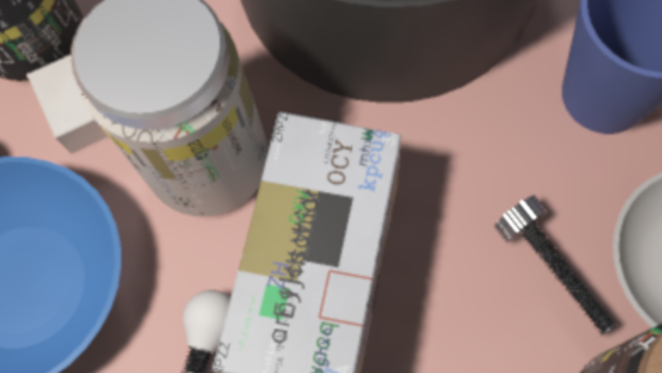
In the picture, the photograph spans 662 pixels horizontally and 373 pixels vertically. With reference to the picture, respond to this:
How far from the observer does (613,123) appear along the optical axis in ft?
1.485

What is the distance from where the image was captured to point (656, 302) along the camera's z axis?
1.426 feet

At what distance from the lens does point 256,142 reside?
1.411 feet

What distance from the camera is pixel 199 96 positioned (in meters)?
0.344

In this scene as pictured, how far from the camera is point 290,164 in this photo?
0.395 meters

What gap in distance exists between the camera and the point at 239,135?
1.303 feet

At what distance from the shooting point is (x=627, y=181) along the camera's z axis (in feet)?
1.523

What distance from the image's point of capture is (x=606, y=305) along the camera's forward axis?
44.2 centimetres
